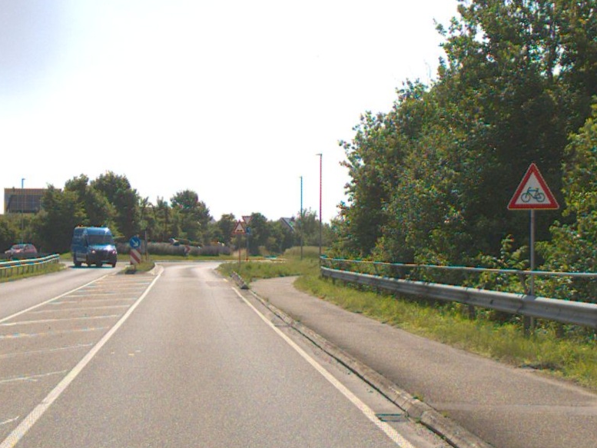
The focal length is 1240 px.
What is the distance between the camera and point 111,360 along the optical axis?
17.1 metres

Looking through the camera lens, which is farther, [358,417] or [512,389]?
[512,389]

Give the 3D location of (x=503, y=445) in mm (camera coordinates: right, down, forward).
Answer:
(1532, 1582, 9399)

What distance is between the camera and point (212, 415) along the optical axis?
457 inches

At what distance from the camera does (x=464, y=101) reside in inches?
1481

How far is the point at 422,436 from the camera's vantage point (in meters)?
10.5

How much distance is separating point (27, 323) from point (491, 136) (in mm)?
11944

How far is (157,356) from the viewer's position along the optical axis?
58.2 feet

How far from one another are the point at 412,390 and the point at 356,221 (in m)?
35.2

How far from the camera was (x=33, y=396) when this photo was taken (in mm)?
12735

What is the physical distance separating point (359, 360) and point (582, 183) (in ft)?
26.0

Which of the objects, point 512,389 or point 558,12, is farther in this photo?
point 558,12

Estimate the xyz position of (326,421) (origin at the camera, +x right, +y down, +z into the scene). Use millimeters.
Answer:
(246, 1712, 11293)

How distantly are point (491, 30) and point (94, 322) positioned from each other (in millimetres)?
13224

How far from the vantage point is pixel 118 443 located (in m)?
9.71

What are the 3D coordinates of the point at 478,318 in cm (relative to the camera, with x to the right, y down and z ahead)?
(327, 165, 2291)

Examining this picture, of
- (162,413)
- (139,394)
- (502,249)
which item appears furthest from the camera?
(502,249)

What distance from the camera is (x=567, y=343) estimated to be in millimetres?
16800

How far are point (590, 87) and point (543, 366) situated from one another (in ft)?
54.2

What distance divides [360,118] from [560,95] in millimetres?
22008

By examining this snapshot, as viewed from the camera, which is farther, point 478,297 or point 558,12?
point 558,12

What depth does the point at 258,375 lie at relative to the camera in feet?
50.3

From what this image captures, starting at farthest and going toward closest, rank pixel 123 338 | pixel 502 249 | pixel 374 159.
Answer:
1. pixel 374 159
2. pixel 502 249
3. pixel 123 338
